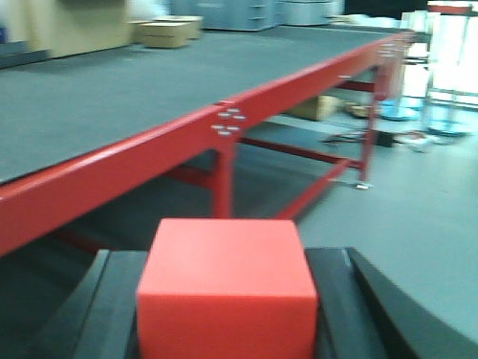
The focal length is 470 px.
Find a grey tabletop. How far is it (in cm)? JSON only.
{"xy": [59, 100], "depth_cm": 104.8}
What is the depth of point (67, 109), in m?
1.036
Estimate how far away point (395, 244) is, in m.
1.961
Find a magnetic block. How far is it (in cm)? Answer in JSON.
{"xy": [226, 305], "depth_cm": 6.4}
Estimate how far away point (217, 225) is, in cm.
11.0
